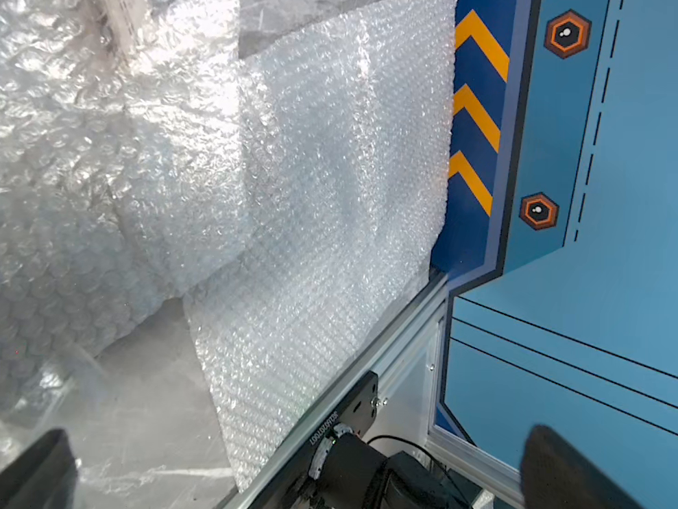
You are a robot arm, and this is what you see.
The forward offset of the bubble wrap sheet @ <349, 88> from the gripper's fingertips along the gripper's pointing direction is thirty centimetres.
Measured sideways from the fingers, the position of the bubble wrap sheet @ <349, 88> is four centimetres to the right.
